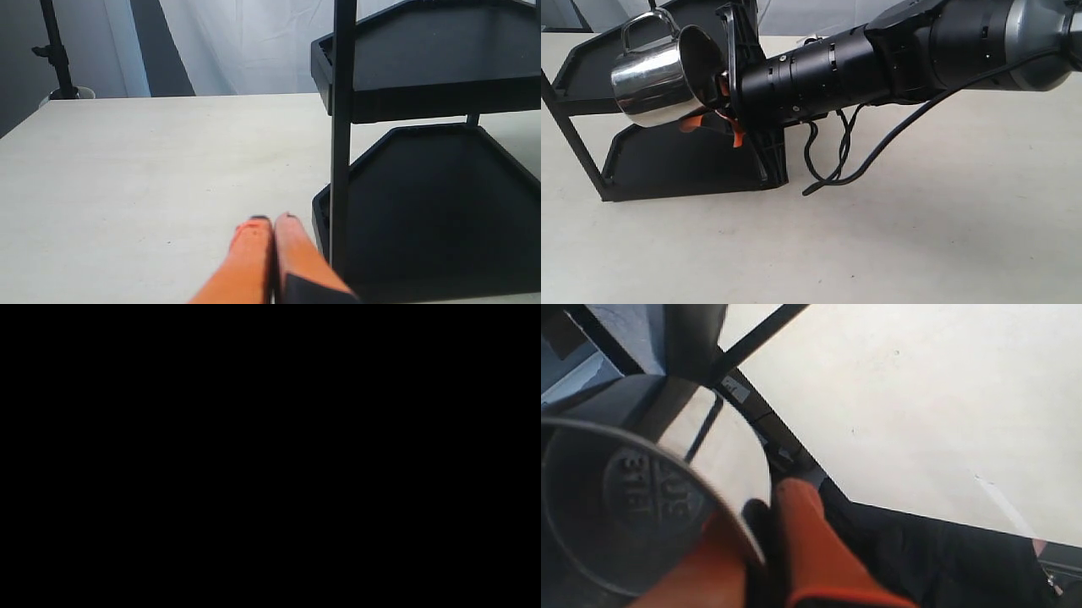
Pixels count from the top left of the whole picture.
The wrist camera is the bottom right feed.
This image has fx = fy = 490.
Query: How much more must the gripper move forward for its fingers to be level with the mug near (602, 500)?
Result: In the pointing direction, the distance still to close between the jaws and the mug near (602, 500) is 0.015 m.
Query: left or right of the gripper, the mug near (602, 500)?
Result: In this image, the mug near (602, 500) sits on the gripper's left.
